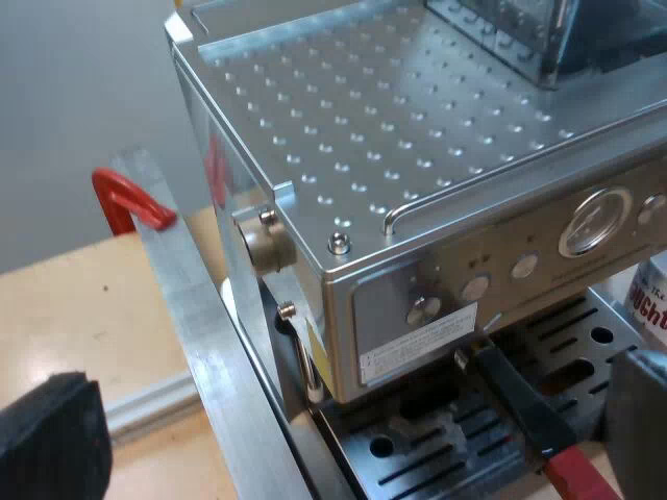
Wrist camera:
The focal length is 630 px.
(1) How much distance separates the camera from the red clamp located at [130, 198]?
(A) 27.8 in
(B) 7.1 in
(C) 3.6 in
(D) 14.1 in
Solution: (A)
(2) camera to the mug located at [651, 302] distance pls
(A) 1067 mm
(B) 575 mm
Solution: (B)
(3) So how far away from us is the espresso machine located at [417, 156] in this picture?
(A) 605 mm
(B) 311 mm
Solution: (B)
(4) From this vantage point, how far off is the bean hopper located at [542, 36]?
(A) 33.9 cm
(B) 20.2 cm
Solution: (A)
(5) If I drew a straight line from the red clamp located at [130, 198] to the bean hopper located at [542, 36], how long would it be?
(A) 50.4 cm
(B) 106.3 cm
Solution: (A)
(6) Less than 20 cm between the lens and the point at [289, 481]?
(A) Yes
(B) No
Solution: (B)
